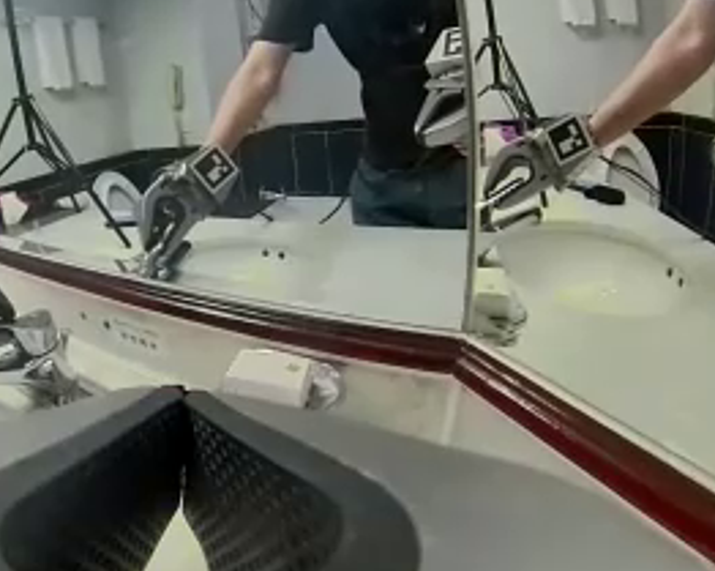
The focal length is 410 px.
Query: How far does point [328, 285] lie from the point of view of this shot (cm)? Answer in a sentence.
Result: As far as I can tell, point [328, 285] is 75.3 cm from the camera.
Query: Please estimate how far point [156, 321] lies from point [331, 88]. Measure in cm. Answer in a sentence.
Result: The actual distance between point [156, 321] and point [331, 88] is close to 222.8 cm.
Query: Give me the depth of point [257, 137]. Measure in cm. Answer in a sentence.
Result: Point [257, 137] sits 234.1 cm from the camera.
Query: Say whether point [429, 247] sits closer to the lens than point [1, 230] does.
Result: Yes.
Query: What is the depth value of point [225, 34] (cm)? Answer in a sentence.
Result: Seen from the camera, point [225, 34] lies at a depth of 184.2 cm.
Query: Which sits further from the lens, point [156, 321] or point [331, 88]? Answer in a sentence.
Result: For point [331, 88] versus point [156, 321], the deeper object is point [331, 88].
